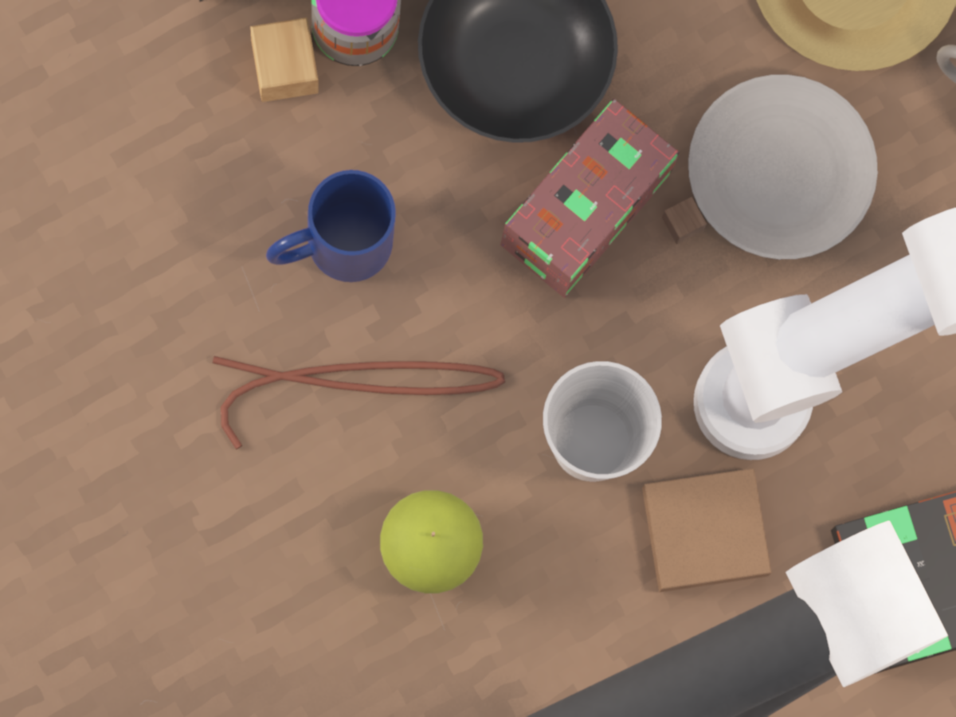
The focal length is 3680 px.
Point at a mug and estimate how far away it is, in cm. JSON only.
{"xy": [344, 228], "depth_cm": 289.2}
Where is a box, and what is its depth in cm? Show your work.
Position in the image: (589, 197)
Edges: (528, 268), (648, 128)
Size in the image = √((648 - 528)² + (268 - 128)²) = 184 px
Actual size ≈ 14.5 cm
Depth = focal length × actual size / size in the image = 3680 × 14.5 / 184 = 290.0 cm
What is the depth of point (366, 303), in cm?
288.6
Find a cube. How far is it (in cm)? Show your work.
Position in the image: (683, 220)
Edges: (667, 229), (699, 212)
Size in the image = √((699 - 667)² + (229 - 212)²) = 36 px
Actual size ≈ 2.8 cm
Depth = focal length × actual size / size in the image = 3680 × 2.8 / 36 = 286.2 cm
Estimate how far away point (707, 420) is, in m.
2.847
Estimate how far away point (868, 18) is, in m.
2.943
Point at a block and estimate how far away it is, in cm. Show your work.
Position in the image: (284, 60)
Edges: (278, 22), (290, 96)
Size in the image = √((290 - 278)² + (96 - 22)²) = 75 px
Actual size ≈ 5.9 cm
Depth = focal length × actual size / size in the image = 3680 × 5.9 / 75 = 289.5 cm
